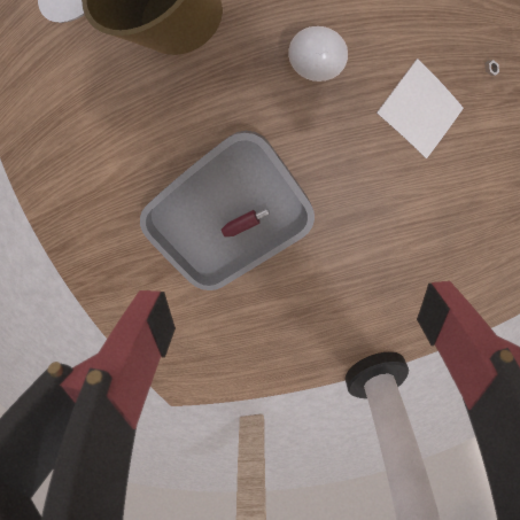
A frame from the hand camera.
1. In the gripper's frame, what is the left/right and up/down move toward the nut (cm)? No need to be exact. Spell it out.
nineteen centimetres to the right, thirteen centimetres up
2. Is the separation between the plug and the tool tip below 7.4 centimetres? True or false?
false
3. Which way and how far, on each of its three axes, should the hand travel to reach the ball (cm)? No need to be exact. Spell it out.
two centimetres to the right, ten centimetres up, ten centimetres forward
4. I need to know whether the tray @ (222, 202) is less than 23 centimetres from the hand's fingertips. True or false?
true
